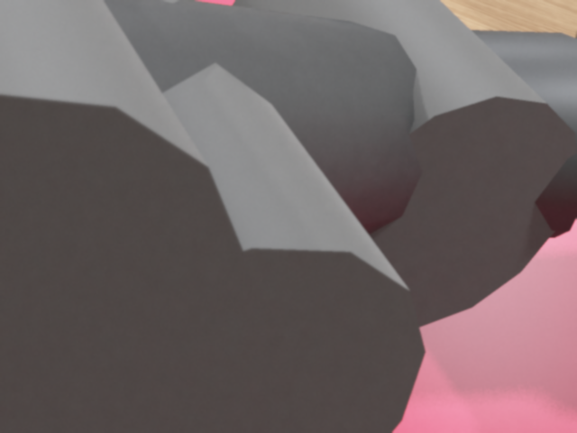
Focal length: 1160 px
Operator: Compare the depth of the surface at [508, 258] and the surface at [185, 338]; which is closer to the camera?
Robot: It's the surface at [185, 338].
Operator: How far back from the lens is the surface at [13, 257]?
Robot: That's 19.5cm.
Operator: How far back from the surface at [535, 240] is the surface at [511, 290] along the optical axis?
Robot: Just about 11.7cm.
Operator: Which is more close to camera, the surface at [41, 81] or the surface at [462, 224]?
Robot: I'd say the surface at [41, 81].
